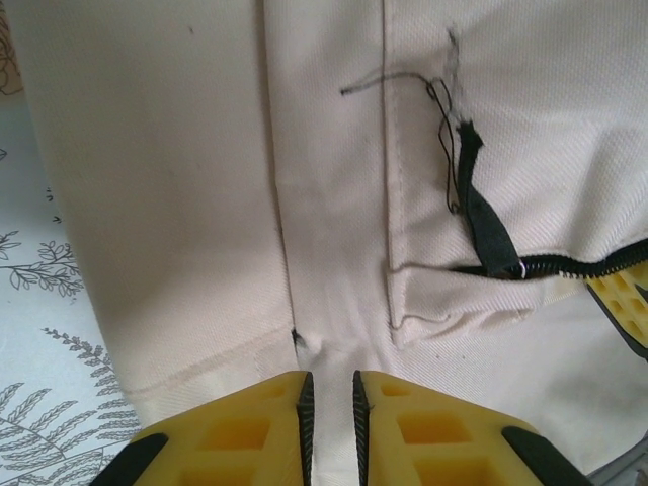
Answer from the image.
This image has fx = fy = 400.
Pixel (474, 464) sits 5.7 centimeters from the camera.
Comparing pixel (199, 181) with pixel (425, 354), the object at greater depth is pixel (425, 354).
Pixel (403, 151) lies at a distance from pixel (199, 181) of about 6.3 centimeters.
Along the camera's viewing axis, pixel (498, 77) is 11.4 centimeters out.
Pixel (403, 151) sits 12.1 centimeters from the camera.
